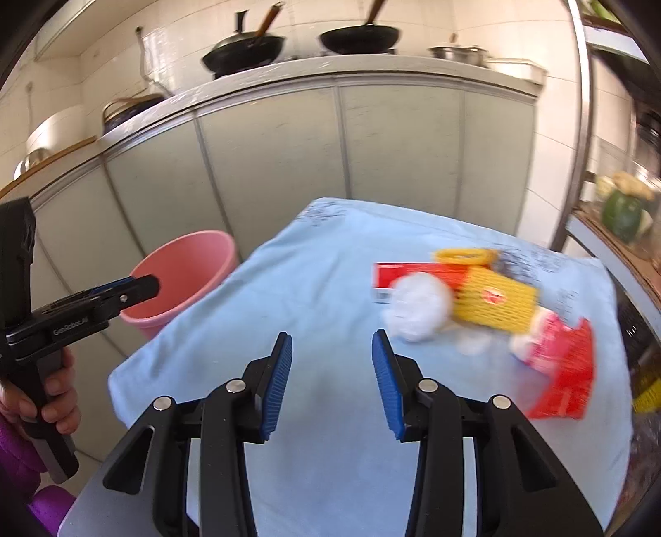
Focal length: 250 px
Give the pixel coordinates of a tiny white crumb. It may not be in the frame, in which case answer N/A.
N/A
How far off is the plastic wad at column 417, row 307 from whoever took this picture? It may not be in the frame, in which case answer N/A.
Approx. 19.1 cm.
